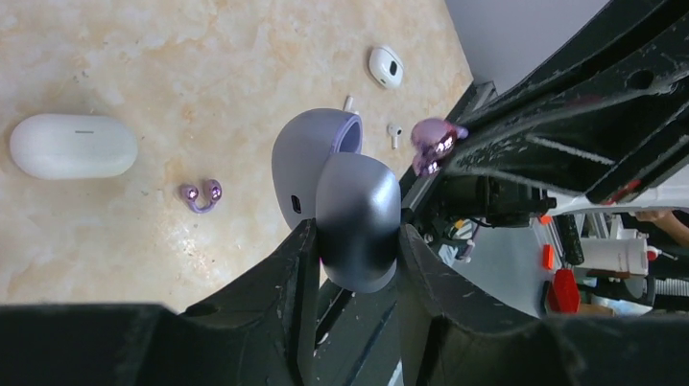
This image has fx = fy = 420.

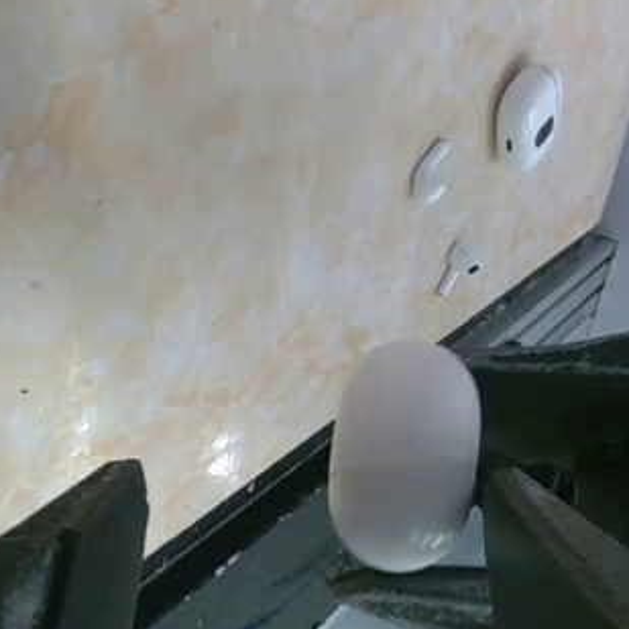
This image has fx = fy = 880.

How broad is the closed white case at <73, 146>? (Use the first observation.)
about 1.5in

